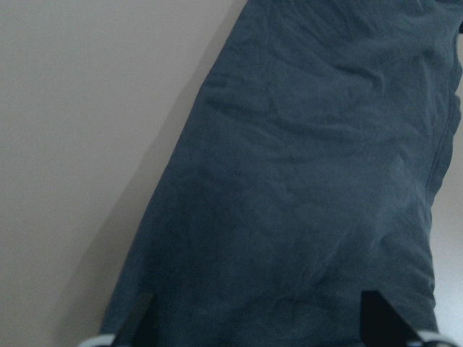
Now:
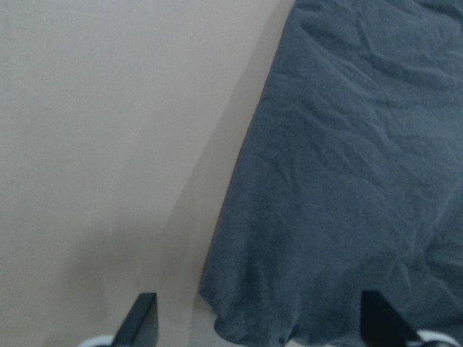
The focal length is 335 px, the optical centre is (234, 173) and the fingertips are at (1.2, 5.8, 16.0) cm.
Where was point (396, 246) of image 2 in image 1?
[279, 287]
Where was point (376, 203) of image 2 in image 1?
[264, 251]
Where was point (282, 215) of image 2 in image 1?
[174, 266]
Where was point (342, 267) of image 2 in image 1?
[229, 308]
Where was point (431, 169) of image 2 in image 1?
[325, 216]
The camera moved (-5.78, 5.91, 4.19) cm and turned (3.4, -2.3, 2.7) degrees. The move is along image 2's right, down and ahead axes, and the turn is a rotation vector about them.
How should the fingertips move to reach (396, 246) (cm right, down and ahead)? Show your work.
Match in image 1: (279, 287)
Lens distortion: small
Without the rotation = (279, 287) rotated by (-3.4, 2.3, -2.7) degrees = (300, 308)
Parallax in x = 300 - 396 = -96 px
Pixels from centre = 300 - 234 = 66 px
Depth = (focal length * move right - pixels from centre * move ahead) / parallax = (335 * (-5.78) - 66 * 4.19) / (-96) = (-1936.3 - 276.54) / (-96) = -2212.84 / (-96) = 23.1 cm
Right of the camera = (x - centre x) * depth / focal length = (396 - 234) * 23.1 / 335 = 11.2 cm
Down from the camera = (y - centre y) * depth / focal length = (246 - 173) * 23.1 / 335 = 5.0 cm
Offset = (right, down, depth) - fingertips = (11.2, 5.0, 23.1) - (1.2, 5.8, 16.0) = (10.0, -0.8, 7.1) cm
Between the fingers? no
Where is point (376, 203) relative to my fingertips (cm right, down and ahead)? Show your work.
Match in image 1: (264, 251)
Lens distortion: small
Without the rotation = (264, 251) rotated by (-3.4, 2.3, -2.7) degrees = (282, 271)
Parallax in x = 282 - 376 = -94 px
Pixels from centre = 282 - 234 = 48 px
Depth = (focal length * move right - pixels from centre * move ahead) / parallax = (335 * (-5.78) - 48 * 4.19) / (-94) = (-1936.3 - 201.12) / (-94) = -2137.42 / (-94) = 22.7 cm
Right of the camera = (x - centre x) * depth / focal length = (376 - 234) * 22.7 / 335 = 9.6 cm
Down from the camera = (y - centre y) * depth / focal length = (203 - 173) * 22.7 / 335 = 2.0 cm
Offset = (right, down, depth) - fingertips = (9.6, 2.0, 22.7) - (1.2, 5.8, 16.0) = (8.4, -3.8, 6.7) cm
Between the fingers? no
